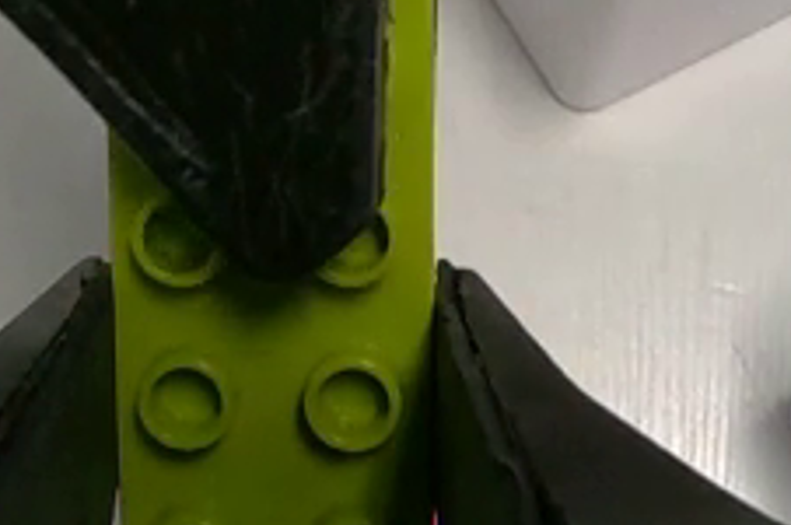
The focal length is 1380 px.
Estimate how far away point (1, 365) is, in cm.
11.2
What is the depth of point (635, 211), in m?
0.365
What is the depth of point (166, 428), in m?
0.130
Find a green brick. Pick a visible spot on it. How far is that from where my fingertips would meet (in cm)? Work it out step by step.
Where the fingertips would meet: pixel (282, 299), depth: about 14.9 cm
Green brick: pixel (274, 414), depth: about 13.1 cm
Ahead = object depth - fingertip depth = 13.1 - 14.9 = -1.8 cm
Right of the fingertips: about 0.0 cm
Down from the fingertips: about 0.9 cm
Distance = sqrt(ahead^2 + right^2 + down^2) = sqrt((-1.8)^2 + 0.0^2 + 0.9^2) = 2.0 cm
